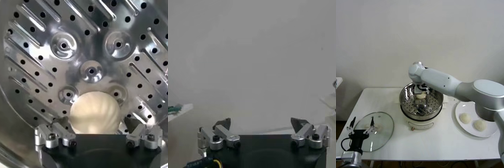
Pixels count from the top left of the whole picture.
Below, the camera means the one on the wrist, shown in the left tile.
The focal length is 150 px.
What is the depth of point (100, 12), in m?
0.181
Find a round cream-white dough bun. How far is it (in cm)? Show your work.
Pixel: (94, 112)
Edges: (70, 112), (120, 112)
Apparent span = 120 − 70 = 50 px
True span ≈ 8.1 cm
Depth = focal length × true span ÷ apparent span = 150 × 8.1 ÷ 50 = 24.3 cm
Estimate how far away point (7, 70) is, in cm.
21.7
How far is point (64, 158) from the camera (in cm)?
12.9
